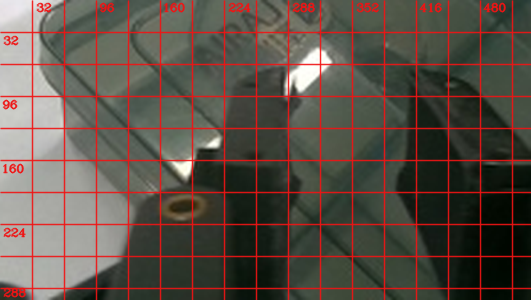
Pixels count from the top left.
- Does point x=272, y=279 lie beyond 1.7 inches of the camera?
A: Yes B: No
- A
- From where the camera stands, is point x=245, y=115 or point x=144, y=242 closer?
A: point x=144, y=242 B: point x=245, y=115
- A
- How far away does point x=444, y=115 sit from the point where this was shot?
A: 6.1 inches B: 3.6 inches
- B
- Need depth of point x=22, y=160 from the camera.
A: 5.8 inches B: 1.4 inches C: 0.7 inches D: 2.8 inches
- A
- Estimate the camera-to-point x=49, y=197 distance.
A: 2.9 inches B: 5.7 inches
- B
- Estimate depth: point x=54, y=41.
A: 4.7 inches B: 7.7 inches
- A
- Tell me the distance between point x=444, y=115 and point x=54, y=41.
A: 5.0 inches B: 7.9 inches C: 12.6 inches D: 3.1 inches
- D
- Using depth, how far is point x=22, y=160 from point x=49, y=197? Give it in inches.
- 0.5 inches
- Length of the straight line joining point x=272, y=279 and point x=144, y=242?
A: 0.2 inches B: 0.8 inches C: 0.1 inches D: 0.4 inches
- B
